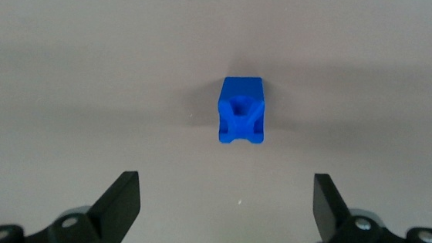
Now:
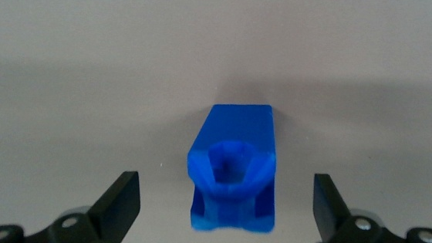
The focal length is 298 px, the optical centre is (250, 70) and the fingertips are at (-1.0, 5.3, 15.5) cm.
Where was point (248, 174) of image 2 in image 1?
[250, 111]
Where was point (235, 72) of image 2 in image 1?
[241, 54]
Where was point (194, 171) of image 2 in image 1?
[222, 110]
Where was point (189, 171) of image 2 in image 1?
[219, 110]
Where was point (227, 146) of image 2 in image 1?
[238, 99]
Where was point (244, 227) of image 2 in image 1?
[248, 138]
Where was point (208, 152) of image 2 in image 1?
[229, 101]
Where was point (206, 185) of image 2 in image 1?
[229, 117]
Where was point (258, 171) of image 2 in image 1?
[255, 109]
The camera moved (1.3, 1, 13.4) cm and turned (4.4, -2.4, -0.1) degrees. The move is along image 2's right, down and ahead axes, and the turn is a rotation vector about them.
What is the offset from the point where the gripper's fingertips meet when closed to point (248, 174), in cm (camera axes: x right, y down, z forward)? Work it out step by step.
In image 1: (250, 111)
Lens distortion: small
Corrected for the turn = (250, 111) rotated by (-4.4, 2.4, 0.1) degrees = (262, 135)
Parallax in y = 135 - 174 = -39 px
Pixels from centre = 135 - 70 = 65 px
Depth = (focal length × move down - pixels from centre × move ahead) / parallax = (298 × 1 - 65 × 13.4) / (-39) = (298 - 871) / (-39) = -573 / (-39) = 14.7 cm
Right of the camera = (x - centre x) × depth / focal length = (248 - 250) × 14.7 / 298 = -0.1 cm
Down from the camera = (y - centre y) × depth / focal length = (174 - 70) × 14.7 / 298 = 5.1 cm
Offset = (right, down, depth) - fingertips = (-0.1, 5.1, 14.7) - (-1.0, 5.3, 15.5) = (0.9, -0.2, -0.8) cm
Between the fingers? yes
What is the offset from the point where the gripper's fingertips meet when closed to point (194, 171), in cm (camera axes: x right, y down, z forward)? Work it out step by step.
In image 1: (222, 110)
Lens distortion: small
Corrected for the turn = (222, 110) rotated by (-4.4, 2.4, 0.1) degrees = (234, 133)
Parallax in x = 234 - 194 = 40 px
Pixels from centre = 234 - 250 = -16 px
Depth = (focal length × move right - pixels from centre × move ahead) / parallax = (298 × 1.3 - (-16) × 13.4) / 40 = (387.4 - (-214.4)) / 40 = 601.8 / 40 = 15.0 cm
Right of the camera = (x - centre x) × depth / focal length = (194 - 250) × 15.0 / 298 = -2.8 cm
Down from the camera = (y - centre y) × depth / focal length = (171 - 70) × 15.0 / 298 = 5.1 cm
Offset = (right, down, depth) - fingertips = (-2.8, 5.1, 15.0) - (-1.0, 5.3, 15.5) = (-1.8, -0.2, -0.5) cm
Between the fingers? yes
